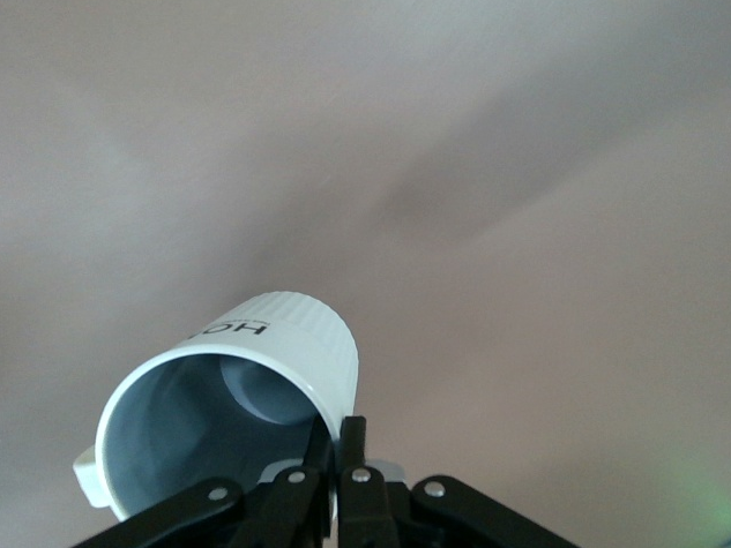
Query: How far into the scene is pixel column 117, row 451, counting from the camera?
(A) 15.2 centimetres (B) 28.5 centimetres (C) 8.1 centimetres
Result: (A)
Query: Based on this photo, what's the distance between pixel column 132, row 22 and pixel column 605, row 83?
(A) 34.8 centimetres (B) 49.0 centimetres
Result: (A)
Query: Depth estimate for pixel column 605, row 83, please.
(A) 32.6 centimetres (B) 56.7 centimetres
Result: (A)
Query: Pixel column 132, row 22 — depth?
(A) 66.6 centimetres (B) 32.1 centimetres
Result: (B)
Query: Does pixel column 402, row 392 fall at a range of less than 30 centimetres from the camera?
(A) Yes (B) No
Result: (B)
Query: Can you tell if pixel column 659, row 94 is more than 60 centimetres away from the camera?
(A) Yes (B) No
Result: (B)
